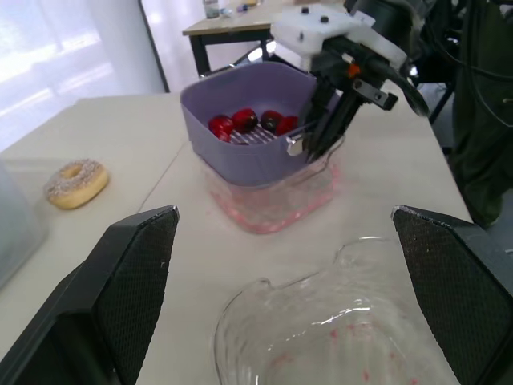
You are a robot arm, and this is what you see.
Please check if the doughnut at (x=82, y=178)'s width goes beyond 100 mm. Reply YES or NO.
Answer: NO
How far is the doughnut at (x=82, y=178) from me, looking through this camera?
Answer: The doughnut at (x=82, y=178) appears at a camera distance of 0.431 m.
